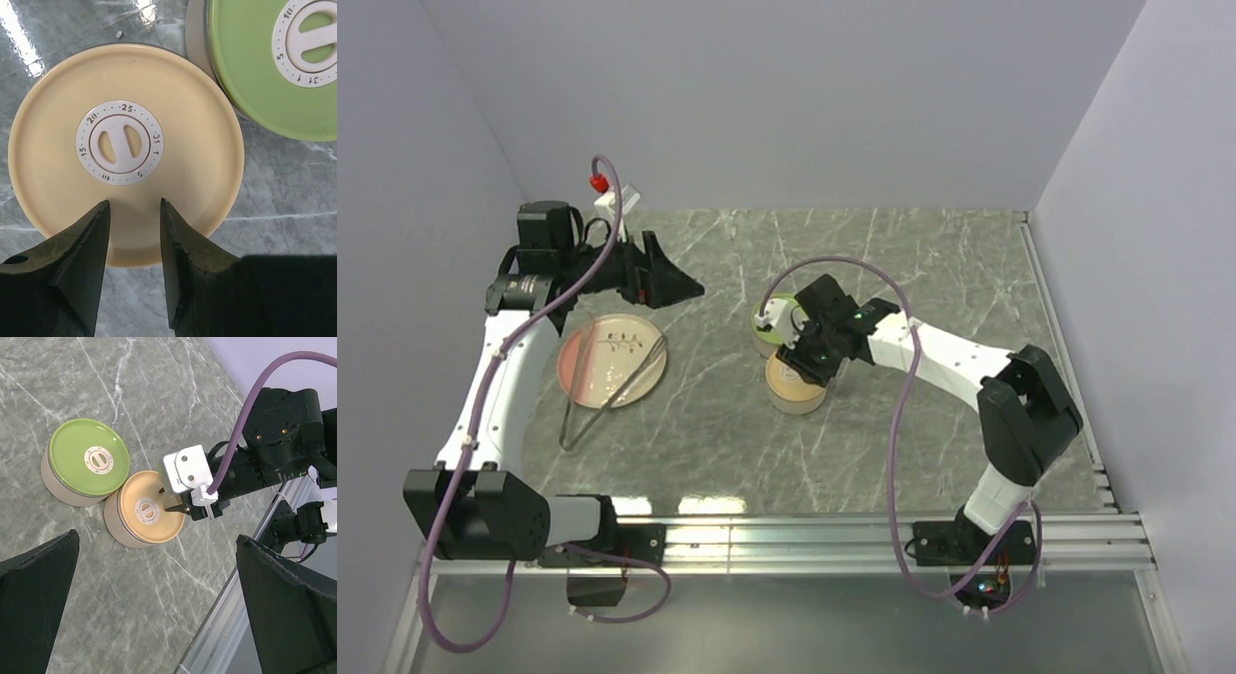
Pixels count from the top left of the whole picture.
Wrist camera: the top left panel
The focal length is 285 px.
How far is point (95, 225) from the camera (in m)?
0.112
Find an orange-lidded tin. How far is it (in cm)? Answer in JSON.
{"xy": [124, 145], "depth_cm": 13.7}
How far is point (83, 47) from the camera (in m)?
0.185
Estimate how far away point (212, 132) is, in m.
0.133
